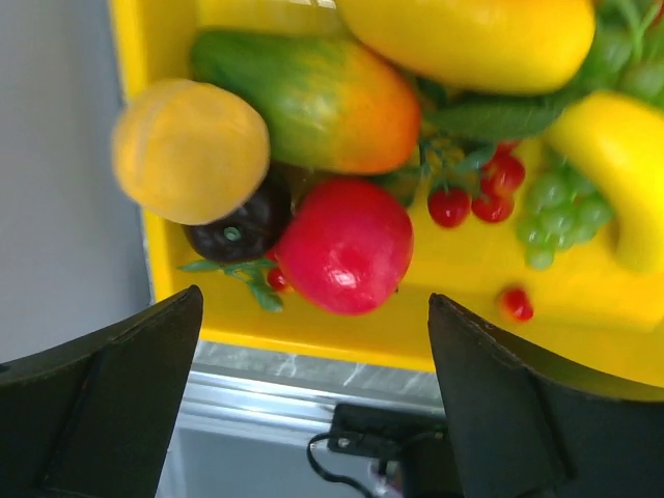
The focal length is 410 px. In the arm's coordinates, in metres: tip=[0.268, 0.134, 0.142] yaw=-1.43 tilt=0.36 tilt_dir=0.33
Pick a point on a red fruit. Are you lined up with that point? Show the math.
Red fruit: pixel (344, 246)
Where the gripper would land: (330, 220)
Offset right in the image ≈ 0.008 m
Offset up in the image ≈ -0.011 m
Image right, in the arm's axes = (cos(yaw), sin(yaw)) = (cos(-1.43), sin(-1.43)) = (0.140, -0.990)
Image up, in the arm's axes = (-sin(yaw), cos(yaw)) = (0.990, 0.140)
Move = offset right * image right + offset up * image up = 0.008 * (0.140, -0.990) + (-0.011) * (0.990, 0.140) = (-0.010, -0.009) m
Target = tip + move = (0.268, 0.134) + (-0.010, -0.009) = (0.258, 0.125) m
Distance to move = sqrt((-0.010)^2 + (-0.009)^2) = 0.013 m
Lined up (within 0.02 m)? 0.013 < 0.02, so yes
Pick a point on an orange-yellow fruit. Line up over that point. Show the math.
Orange-yellow fruit: pixel (190, 151)
Where the gripper would land: (330, 220)
Offset right in the image ≈ -0.054 m
Offset up in the image ≈ 0.043 m
Image right, in the arm's axes = (cos(yaw), sin(yaw)) = (cos(-1.43), sin(-1.43)) = (0.140, -0.990)
Image up, in the arm's axes = (-sin(yaw), cos(yaw)) = (0.990, 0.140)
Move = offset right * image right + offset up * image up = -0.054 * (0.140, -0.990) + 0.043 * (0.990, 0.140) = (0.035, 0.059) m
Target = tip + move = (0.268, 0.134) + (0.035, 0.059) = (0.303, 0.193) m
Distance to move = sqrt(0.035^2 + 0.059^2) = 0.069 m
Lined up before the move (within 0.02 m)? 0.069 >= 0.02, so no
